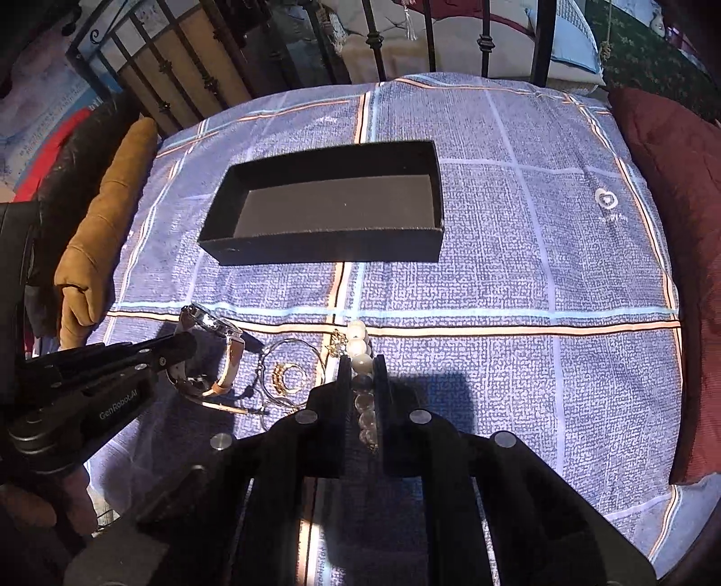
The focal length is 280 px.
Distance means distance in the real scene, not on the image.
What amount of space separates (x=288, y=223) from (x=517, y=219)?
204mm

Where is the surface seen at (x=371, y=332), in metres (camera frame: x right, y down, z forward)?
(0.009, 0.029, 0.191)

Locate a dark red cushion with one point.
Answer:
[671,216]

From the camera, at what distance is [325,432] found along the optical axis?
76 mm

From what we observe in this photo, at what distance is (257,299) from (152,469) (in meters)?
0.20

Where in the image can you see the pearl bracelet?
(358, 345)

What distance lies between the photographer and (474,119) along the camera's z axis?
0.839 feet

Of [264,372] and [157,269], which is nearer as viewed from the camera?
[264,372]

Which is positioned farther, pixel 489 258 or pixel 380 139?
pixel 380 139

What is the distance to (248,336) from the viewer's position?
8.11 inches

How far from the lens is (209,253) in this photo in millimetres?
220

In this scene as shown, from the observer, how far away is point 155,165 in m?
0.38

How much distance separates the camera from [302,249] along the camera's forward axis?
20.7cm

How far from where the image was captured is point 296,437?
6.9 centimetres

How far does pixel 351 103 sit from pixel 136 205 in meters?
0.38

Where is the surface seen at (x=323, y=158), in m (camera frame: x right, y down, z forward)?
(-0.032, -0.121, 0.231)

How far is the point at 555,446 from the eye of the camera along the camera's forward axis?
124 mm

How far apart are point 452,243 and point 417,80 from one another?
255 millimetres

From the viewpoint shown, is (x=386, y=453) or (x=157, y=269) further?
(x=157, y=269)
